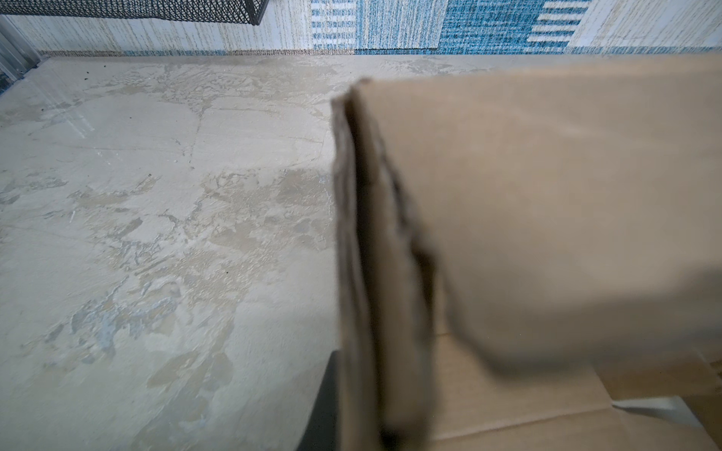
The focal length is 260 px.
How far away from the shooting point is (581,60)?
413 millimetres

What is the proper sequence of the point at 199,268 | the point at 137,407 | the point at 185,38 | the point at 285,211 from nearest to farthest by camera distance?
the point at 137,407, the point at 199,268, the point at 285,211, the point at 185,38

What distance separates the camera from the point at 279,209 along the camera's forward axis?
0.22m

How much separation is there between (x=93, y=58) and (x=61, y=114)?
130mm

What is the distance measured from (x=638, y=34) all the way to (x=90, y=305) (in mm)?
746

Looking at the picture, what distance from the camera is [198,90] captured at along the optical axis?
303 mm

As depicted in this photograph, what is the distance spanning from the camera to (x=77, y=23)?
339 millimetres

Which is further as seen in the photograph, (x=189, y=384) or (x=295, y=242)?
(x=295, y=242)

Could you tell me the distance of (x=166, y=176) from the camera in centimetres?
22.9

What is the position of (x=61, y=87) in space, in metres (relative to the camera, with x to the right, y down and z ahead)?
(-0.379, -0.164, 0.297)

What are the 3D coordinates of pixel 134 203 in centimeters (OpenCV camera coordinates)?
(-19.7, -1.8, 21.2)

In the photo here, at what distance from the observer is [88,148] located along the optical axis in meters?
0.24

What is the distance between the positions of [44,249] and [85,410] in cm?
13.1

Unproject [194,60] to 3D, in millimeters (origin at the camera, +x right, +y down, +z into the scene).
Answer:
(-235, -219, 343)

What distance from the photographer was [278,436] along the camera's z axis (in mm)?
139

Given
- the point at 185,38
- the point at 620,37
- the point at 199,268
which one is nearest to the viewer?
the point at 199,268

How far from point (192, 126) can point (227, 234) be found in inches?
5.83

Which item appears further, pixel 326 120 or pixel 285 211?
pixel 326 120

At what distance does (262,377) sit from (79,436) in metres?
0.10

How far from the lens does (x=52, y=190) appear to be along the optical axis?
0.21m

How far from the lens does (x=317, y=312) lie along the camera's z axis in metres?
0.17

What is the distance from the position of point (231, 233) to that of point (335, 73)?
249mm

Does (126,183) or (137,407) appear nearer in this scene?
(137,407)
